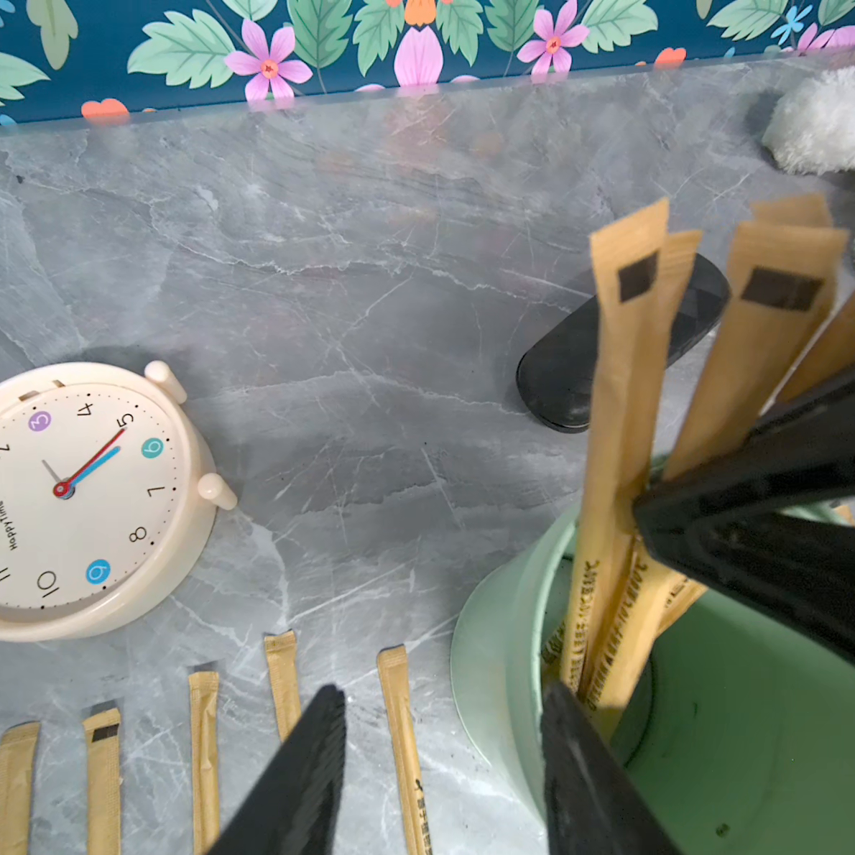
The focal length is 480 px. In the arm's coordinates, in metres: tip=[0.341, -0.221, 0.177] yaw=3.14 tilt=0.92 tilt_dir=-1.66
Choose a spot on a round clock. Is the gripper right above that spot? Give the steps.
Round clock: at (64, 495)
Spot straight below the gripper: (417, 690)
Gap right in the picture ≈ -0.170 m
Gap up in the picture ≈ 0.080 m
Picture right, in the arm's axes = (cos(yaw), sin(yaw)) = (cos(3.14), sin(3.14)) = (-1.000, 0.002)
Picture up, in the arm's axes = (-sin(yaw), cos(yaw)) = (-0.002, -1.000)
Move = gap right × picture right + gap up × picture up = -0.170 × (-1.000, 0.002) + 0.080 × (-0.002, -1.000) = (0.170, -0.080) m
Goal = tip + move = (0.341, -0.221) + (0.170, -0.080) = (0.511, -0.301) m
Distance to move = √(0.170² + (-0.080)²) = 0.188 m
Lined up (within 0.02 m)? 0.188 ≥ 0.02, so no
